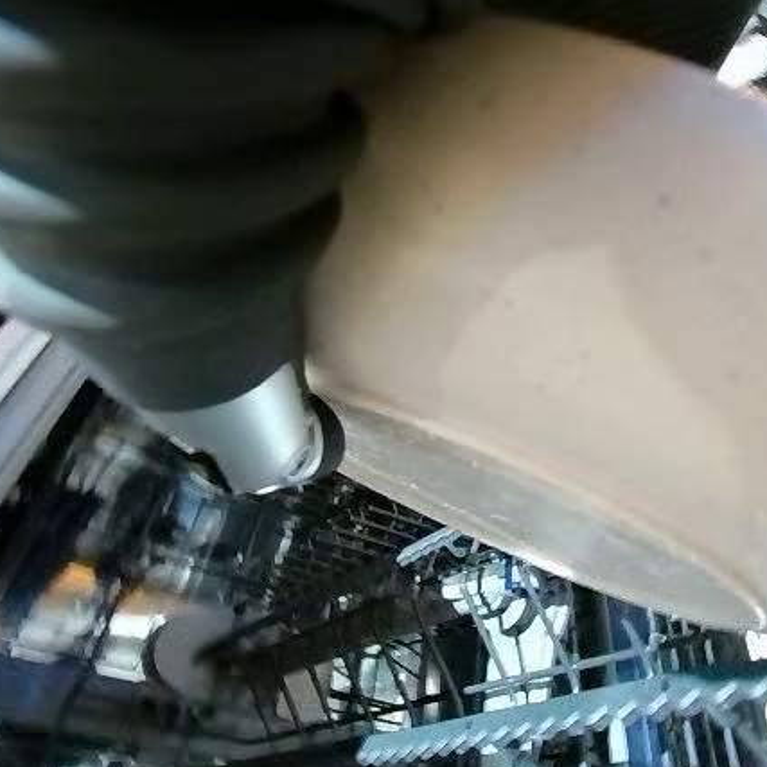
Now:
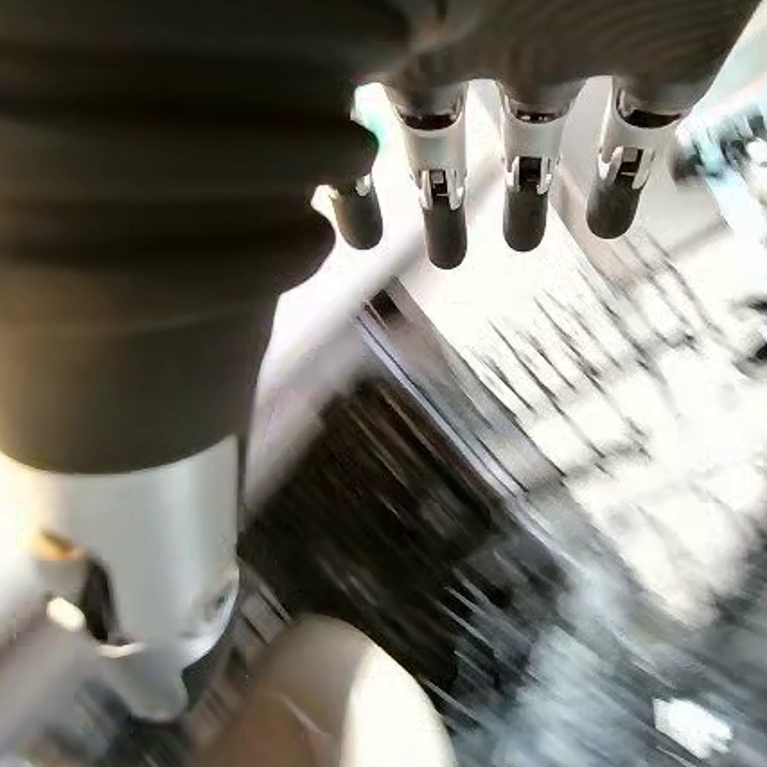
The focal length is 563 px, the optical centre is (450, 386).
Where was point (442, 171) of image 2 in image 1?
moved
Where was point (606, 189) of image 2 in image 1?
moved
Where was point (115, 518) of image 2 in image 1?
moved
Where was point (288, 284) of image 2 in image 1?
on the gripper
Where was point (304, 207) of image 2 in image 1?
on the gripper
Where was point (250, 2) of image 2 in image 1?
on the gripper
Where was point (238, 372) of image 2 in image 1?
on the gripper
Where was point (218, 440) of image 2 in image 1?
on the gripper
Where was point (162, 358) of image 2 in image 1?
on the gripper
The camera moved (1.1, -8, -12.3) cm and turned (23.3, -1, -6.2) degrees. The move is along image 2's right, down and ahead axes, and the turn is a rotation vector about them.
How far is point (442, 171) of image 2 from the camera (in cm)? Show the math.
In image 1: it moved, so can't triangulate
Estimated depth ≈ 15.1 cm
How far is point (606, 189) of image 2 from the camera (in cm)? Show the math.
In image 1: it moved, so can't triangulate
Estimated depth ≈ 14.5 cm
